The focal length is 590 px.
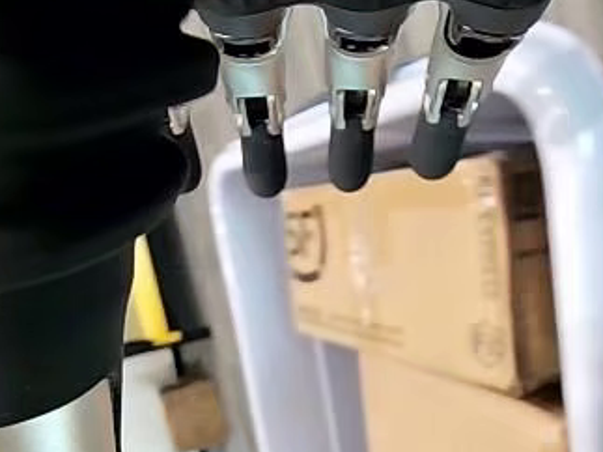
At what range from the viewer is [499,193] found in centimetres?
30.0

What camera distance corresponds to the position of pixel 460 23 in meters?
0.112

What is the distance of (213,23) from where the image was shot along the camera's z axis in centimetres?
12.2

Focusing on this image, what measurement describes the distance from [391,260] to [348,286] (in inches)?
2.34

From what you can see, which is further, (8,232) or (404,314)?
(404,314)

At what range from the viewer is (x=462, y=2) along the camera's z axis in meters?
0.098

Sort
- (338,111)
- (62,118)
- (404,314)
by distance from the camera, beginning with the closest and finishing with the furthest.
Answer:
(62,118)
(338,111)
(404,314)

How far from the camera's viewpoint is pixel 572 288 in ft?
0.742

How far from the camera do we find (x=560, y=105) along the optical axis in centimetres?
22.1

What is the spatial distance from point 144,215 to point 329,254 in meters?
0.387

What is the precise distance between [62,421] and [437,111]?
11.7 centimetres

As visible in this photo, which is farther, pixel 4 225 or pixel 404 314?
pixel 404 314

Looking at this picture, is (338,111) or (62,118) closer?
(62,118)

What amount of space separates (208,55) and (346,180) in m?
0.117

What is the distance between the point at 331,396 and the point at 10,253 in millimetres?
515

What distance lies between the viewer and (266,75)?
0.147 meters

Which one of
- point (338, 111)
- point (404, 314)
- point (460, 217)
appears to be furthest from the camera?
point (404, 314)

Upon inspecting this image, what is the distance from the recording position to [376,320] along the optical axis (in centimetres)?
41.6

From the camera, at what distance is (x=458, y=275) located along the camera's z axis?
0.337 meters

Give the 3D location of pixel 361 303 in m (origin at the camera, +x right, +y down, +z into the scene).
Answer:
(0.044, 0.057, 0.429)

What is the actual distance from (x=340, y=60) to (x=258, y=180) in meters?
0.048

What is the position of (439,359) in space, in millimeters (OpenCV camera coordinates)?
(89, 85, 366)

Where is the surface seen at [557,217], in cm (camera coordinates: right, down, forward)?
(9.9, -0.3, 22.6)
